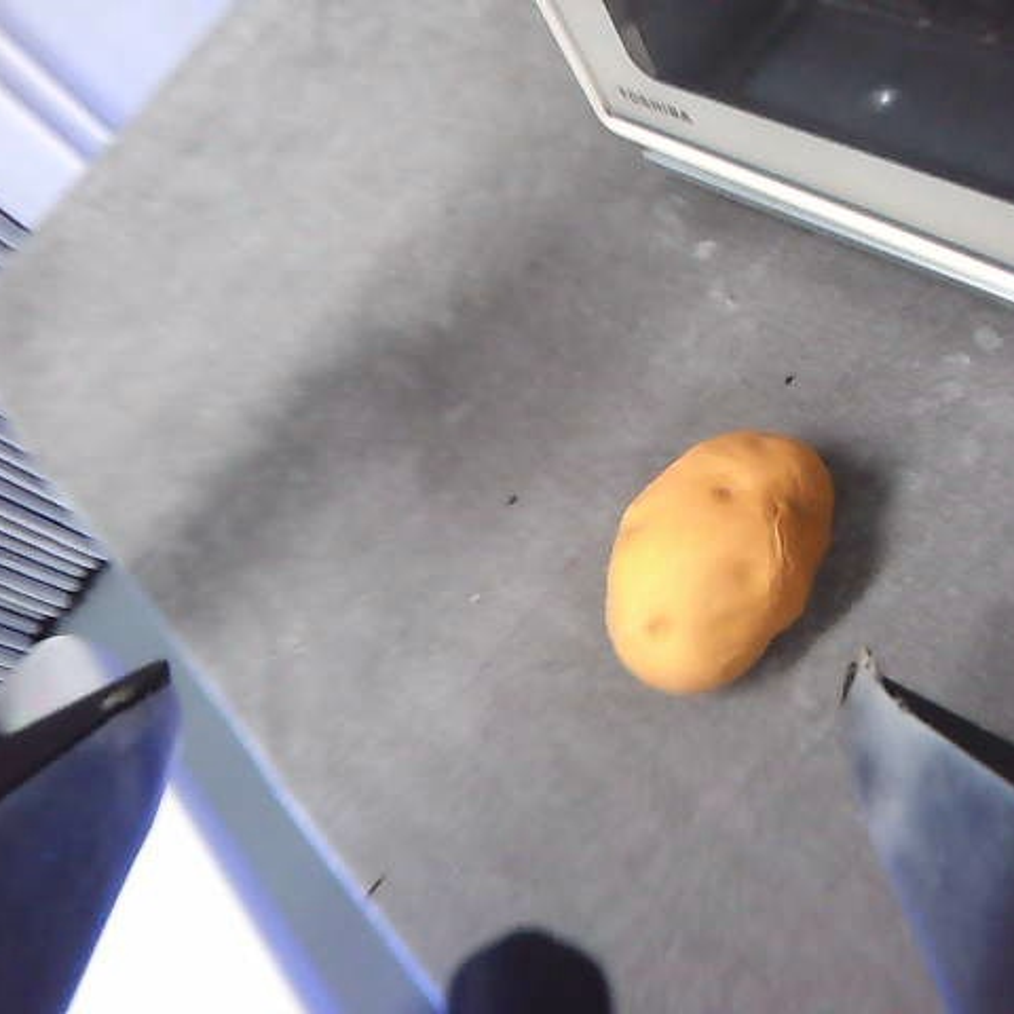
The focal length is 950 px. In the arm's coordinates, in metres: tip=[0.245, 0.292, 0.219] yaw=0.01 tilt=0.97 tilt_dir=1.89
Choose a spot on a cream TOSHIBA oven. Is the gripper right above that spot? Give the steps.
Cream TOSHIBA oven: pixel (983, 142)
Going straight down, the gripper lands at: (776, 898)
Offset right in the image: about 0.101 m
Offset up in the image: about 0.182 m
Image right, in the arm's axes = (cos(yaw), sin(yaw)) = (cos(0.01), sin(0.01)) = (1.000, 0.010)
Image up, in the arm's axes = (-sin(yaw), cos(yaw)) = (-0.010, 1.000)
Move = offset right * image right + offset up * image up = 0.101 * (1.000, 0.010) + 0.182 * (-0.010, 1.000) = (0.099, 0.183) m
Target = tip + move = (0.245, 0.292) + (0.099, 0.183) = (0.344, 0.475) m
Distance to move = sqrt(0.099^2 + 0.183^2) = 0.208 m
Lined up (within 0.02 m)? 0.208 >= 0.02, so no
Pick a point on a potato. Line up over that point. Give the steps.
Potato: pixel (719, 548)
Going straight down, the gripper lands at: (776, 898)
Offset right in the image: about 0.006 m (as if seen from straight overhead; perspective puts the point's pixel left of the landing spot)
Offset up in the image: about 0.093 m
Image right, in the arm's axes = (cos(yaw), sin(yaw)) = (cos(0.01), sin(0.01)) = (1.000, 0.010)
Image up, in the arm's axes = (-sin(yaw), cos(yaw)) = (-0.010, 1.000)
Move = offset right * image right + offset up * image up = 0.006 * (1.000, 0.010) + 0.093 * (-0.010, 1.000) = (0.005, 0.093) m
Target = tip + move = (0.245, 0.292) + (0.005, 0.093) = (0.250, 0.385) m
Distance to move = sqrt(0.005^2 + 0.093^2) = 0.093 m
Already lined up (within 0.02 m)? 0.093 >= 0.02, so no
